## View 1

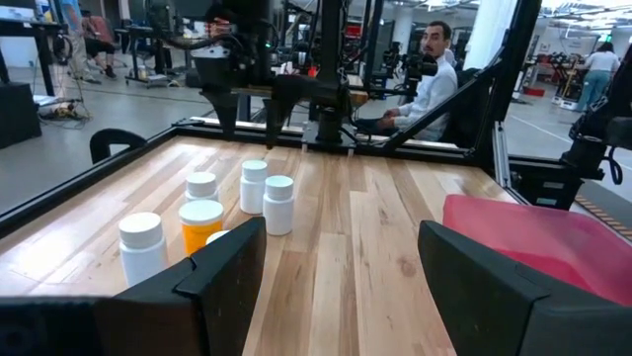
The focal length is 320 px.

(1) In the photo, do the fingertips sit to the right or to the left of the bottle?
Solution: Right
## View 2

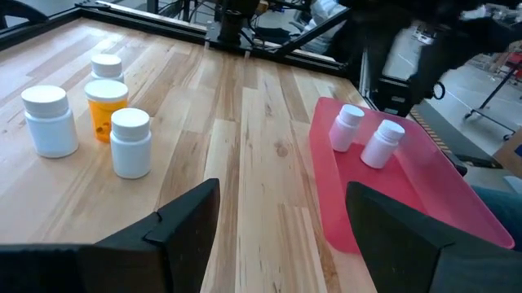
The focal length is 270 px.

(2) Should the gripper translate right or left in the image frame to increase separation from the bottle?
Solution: Right
